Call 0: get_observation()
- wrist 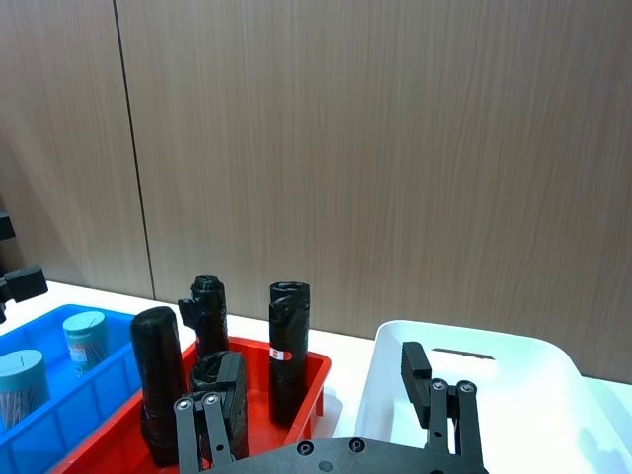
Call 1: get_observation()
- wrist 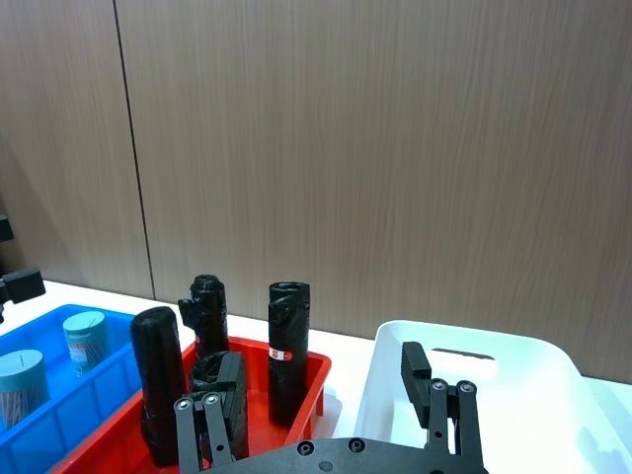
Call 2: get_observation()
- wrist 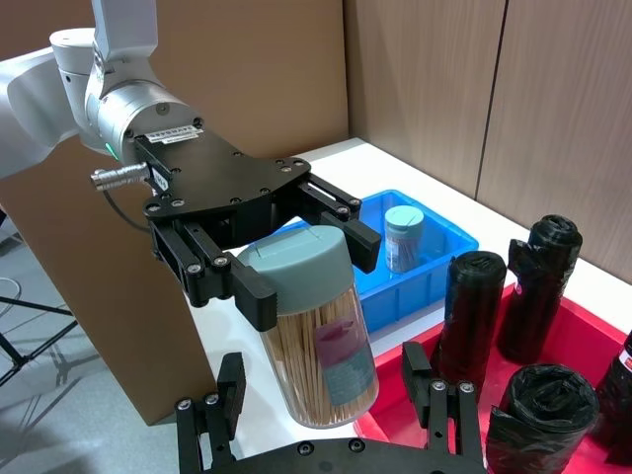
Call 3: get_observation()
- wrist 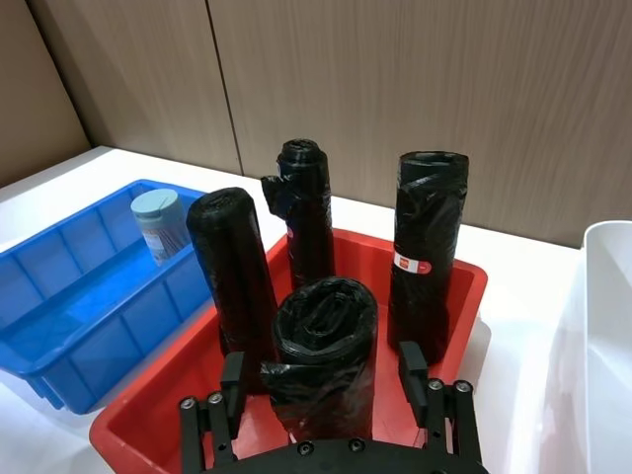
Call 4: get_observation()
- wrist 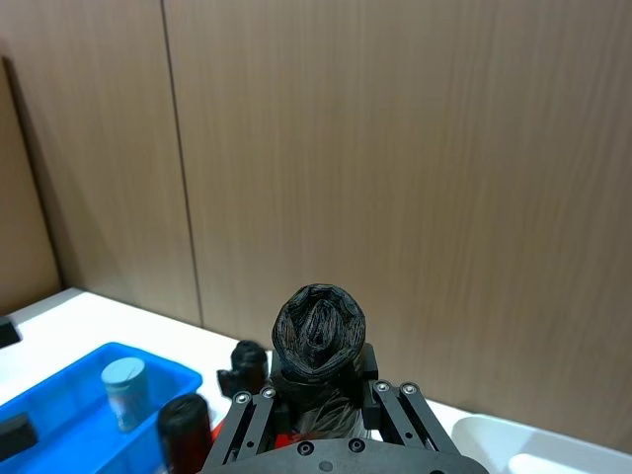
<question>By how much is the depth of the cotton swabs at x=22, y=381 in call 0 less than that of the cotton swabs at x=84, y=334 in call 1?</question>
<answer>7.9 cm.</answer>
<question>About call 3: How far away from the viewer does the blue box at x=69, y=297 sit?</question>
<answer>Approximately 41.7 cm.</answer>
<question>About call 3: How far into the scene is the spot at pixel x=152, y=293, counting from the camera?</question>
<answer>Approximately 33.2 cm.</answer>
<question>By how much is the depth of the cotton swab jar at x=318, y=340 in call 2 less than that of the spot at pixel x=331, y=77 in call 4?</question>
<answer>30.7 cm.</answer>
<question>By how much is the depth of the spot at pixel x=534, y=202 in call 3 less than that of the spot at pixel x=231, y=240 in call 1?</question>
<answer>23.2 cm.</answer>
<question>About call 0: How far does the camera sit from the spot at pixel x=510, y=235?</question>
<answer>Approximately 51.4 cm.</answer>
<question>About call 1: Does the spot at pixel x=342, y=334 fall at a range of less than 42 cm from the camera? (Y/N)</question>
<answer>N.</answer>
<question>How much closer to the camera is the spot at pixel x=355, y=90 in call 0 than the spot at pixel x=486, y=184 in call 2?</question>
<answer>11.3 cm.</answer>
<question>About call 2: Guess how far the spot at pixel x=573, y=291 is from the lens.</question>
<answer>Approximately 48.2 cm.</answer>
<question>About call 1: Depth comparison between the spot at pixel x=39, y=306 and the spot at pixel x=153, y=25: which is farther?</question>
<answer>The spot at pixel x=39, y=306.</answer>
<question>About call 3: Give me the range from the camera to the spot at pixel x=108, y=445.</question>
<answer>Approximately 21.0 cm.</answer>
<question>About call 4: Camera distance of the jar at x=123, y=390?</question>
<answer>Approximately 46.3 cm.</answer>
